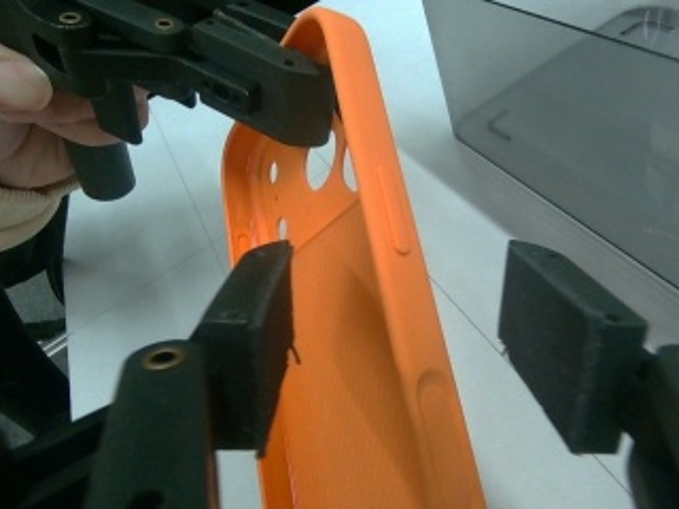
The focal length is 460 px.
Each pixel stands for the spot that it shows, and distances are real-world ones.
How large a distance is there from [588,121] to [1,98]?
0.189 m

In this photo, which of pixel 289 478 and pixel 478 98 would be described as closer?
pixel 289 478

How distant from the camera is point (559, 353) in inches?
2.90

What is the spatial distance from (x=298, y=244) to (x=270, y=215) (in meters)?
0.021

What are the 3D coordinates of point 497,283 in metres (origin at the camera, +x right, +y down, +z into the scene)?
(0.074, 0.013, 0.214)

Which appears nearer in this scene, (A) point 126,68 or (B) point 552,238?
(A) point 126,68

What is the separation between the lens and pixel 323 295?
12.6cm

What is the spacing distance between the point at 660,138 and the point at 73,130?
0.203m

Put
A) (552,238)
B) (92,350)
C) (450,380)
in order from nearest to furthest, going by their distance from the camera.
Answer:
(450,380)
(552,238)
(92,350)

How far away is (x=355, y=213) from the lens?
0.369 ft

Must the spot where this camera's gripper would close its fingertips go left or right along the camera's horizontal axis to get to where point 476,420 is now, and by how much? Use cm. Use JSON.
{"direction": "right", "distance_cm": 4.2}

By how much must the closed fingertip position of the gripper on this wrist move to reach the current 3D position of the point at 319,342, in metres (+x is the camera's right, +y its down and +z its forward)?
(-0.018, 0.018, 0.016)

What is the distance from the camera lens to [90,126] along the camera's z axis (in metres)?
0.171

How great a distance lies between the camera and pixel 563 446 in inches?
6.51

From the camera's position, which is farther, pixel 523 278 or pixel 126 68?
pixel 126 68

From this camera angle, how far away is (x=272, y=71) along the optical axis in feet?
0.368

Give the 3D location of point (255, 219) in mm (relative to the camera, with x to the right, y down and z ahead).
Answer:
(-28, -12, 157)

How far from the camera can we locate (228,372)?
0.216ft

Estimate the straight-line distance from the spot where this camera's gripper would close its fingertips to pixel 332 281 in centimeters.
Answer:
1.8

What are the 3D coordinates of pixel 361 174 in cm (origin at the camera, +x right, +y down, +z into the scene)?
(0.4, -1.5, 8.7)

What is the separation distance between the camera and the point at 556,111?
18.1 centimetres

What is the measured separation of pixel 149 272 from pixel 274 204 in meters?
0.190

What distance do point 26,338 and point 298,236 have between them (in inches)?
17.58

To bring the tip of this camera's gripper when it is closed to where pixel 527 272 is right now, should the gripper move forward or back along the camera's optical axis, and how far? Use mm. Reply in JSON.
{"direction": "back", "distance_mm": 29}

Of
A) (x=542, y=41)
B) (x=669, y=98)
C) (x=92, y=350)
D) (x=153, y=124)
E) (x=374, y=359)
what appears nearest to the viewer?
(x=374, y=359)

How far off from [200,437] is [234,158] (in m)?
0.121

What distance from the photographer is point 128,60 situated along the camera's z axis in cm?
12.0
